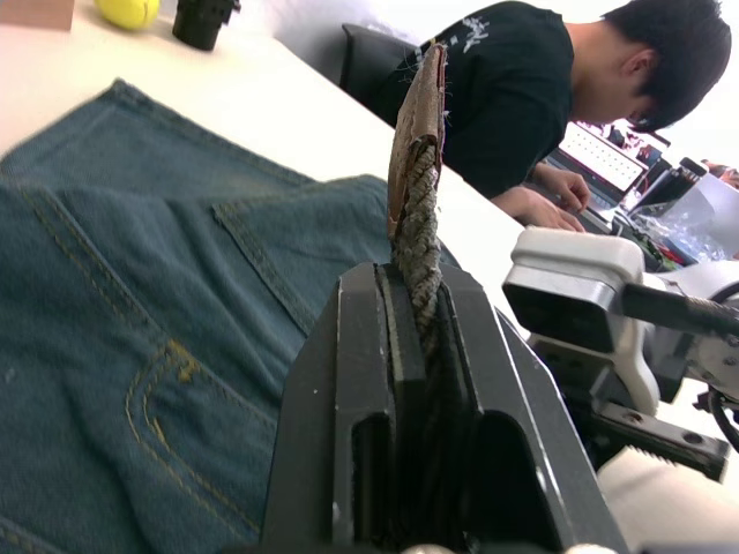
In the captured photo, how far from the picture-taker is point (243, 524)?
0.153m

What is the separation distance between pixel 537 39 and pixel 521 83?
90 mm

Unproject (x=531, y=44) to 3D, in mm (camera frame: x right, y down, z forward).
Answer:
(300, -419, 815)

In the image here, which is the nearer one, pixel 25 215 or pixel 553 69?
pixel 25 215

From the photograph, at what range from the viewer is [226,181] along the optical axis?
0.358m

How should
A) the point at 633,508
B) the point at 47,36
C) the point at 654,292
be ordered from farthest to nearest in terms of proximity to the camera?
the point at 47,36 → the point at 633,508 → the point at 654,292

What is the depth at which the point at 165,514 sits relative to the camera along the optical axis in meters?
0.145

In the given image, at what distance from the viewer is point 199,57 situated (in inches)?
22.44

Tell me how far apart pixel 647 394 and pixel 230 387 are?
0.579 feet

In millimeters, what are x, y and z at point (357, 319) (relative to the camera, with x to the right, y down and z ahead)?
(-1, 7, 67)

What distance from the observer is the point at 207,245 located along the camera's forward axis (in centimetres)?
24.4

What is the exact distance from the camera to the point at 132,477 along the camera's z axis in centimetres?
14.9

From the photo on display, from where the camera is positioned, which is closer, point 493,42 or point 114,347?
point 114,347

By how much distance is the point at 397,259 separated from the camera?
0.079 m

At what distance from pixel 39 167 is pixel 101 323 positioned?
14.1cm

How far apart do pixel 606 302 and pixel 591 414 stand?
0.055 m

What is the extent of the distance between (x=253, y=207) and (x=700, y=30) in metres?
0.909

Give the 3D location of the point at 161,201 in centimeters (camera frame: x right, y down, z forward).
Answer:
(-11.6, -4.1, 25.4)

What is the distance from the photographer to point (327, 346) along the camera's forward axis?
65 millimetres

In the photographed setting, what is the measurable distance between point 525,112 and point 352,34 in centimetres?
35.0

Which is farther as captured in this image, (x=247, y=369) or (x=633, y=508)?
(x=633, y=508)

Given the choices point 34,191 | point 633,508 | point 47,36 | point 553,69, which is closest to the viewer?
point 34,191

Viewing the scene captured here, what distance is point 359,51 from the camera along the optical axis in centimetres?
85.0
